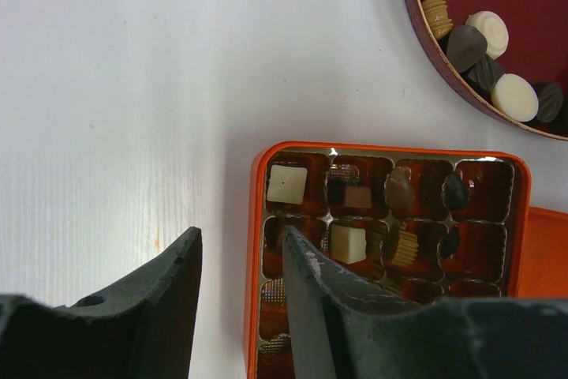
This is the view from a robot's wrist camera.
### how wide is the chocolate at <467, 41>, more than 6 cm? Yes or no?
no

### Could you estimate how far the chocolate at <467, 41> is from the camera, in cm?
25.1 cm

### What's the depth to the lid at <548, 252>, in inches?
11.3 in

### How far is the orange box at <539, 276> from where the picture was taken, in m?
0.287 m

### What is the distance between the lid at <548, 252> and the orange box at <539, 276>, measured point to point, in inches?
0.9 in

